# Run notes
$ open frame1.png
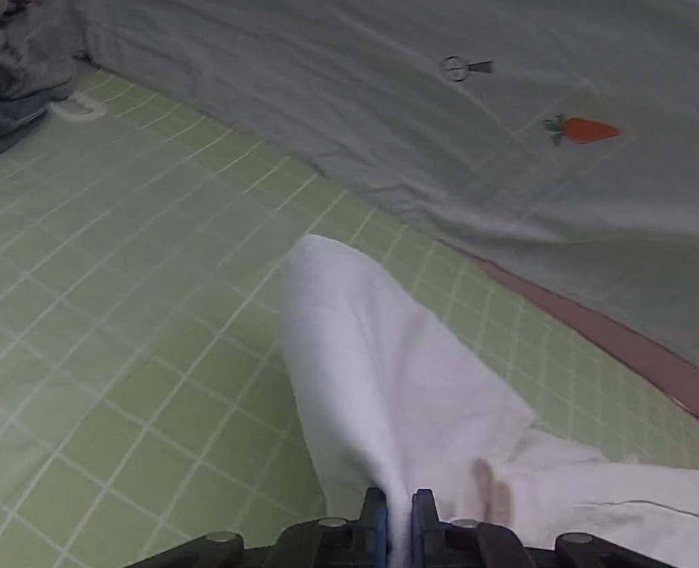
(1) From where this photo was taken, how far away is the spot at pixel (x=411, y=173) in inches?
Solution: Somewhere near 22 in.
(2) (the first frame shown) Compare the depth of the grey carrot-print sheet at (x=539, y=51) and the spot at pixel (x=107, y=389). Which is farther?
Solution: The grey carrot-print sheet at (x=539, y=51) is the farther one.
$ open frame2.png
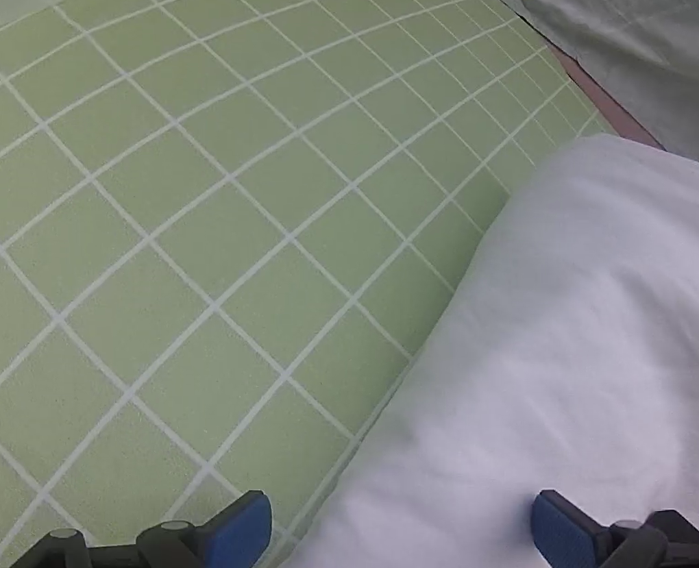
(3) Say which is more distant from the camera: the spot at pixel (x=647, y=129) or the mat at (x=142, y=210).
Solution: The spot at pixel (x=647, y=129), I'd say.
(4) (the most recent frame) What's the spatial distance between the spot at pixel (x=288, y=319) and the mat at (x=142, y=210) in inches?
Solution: 3 in
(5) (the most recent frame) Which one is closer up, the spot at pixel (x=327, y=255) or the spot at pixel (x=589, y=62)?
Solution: The closer one is the spot at pixel (x=327, y=255).
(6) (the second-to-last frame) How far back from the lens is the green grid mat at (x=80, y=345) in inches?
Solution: Looks like 12 in.
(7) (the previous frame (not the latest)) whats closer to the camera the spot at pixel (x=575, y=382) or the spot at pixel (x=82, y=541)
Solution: Should be the spot at pixel (x=82, y=541).
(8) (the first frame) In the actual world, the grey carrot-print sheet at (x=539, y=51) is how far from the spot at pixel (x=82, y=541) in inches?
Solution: Somewhere around 21 in.
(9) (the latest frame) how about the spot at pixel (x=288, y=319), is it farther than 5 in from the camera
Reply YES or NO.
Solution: YES
